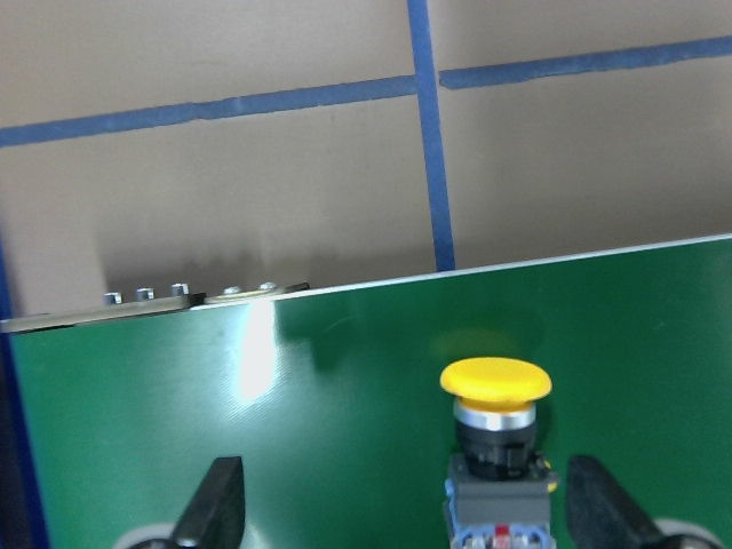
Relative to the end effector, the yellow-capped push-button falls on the right.
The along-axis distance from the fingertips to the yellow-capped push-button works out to 3.8 cm.
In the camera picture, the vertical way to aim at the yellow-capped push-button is up.
